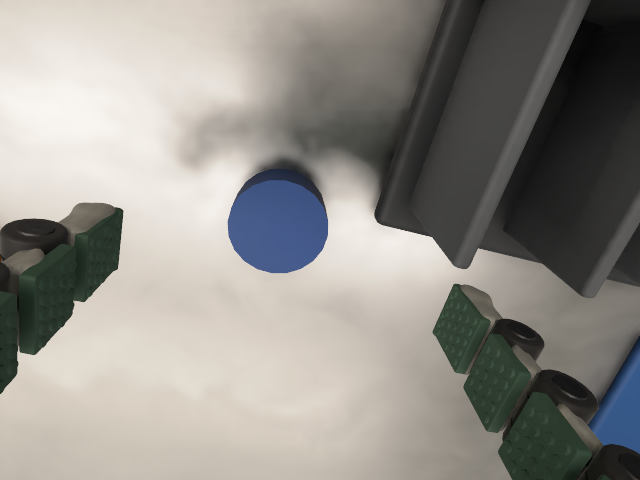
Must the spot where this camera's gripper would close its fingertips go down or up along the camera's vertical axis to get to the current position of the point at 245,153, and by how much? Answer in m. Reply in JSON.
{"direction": "up", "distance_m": 0.051}

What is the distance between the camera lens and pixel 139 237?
202mm

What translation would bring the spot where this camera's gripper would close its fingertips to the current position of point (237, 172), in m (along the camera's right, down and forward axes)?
(-0.028, -0.043, 0.043)

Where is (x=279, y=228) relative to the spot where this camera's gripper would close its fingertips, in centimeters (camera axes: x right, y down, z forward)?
(-0.7, -1.7, 3.4)

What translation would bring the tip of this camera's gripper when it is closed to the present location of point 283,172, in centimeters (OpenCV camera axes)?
(-0.6, -4.2, 3.7)

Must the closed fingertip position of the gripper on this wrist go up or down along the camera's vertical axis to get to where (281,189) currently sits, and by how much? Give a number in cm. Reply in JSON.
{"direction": "up", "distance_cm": 3.4}

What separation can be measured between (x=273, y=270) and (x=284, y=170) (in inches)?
1.80

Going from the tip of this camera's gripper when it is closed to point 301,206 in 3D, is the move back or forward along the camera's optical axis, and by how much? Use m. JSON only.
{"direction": "forward", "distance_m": 0.030}

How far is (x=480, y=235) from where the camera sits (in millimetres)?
131

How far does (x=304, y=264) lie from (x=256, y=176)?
4.5cm

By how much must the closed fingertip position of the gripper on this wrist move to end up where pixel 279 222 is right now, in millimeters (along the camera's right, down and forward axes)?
(-7, -20, 33)

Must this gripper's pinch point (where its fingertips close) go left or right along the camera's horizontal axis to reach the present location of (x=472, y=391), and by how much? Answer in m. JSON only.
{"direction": "right", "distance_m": 0.057}

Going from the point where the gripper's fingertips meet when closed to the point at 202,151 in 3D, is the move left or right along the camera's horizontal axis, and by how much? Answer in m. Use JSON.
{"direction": "left", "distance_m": 0.042}

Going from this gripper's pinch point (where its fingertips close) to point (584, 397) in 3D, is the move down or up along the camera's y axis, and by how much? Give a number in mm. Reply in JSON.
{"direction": "down", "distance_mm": 27}

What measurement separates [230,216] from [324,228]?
0.134 feet

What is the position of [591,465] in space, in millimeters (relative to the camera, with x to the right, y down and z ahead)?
(59, 49, 90)

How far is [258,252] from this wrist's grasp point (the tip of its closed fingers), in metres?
0.042

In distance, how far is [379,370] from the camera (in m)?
0.242

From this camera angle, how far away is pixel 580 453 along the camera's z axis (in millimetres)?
88

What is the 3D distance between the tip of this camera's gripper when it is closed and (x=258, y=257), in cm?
4.3
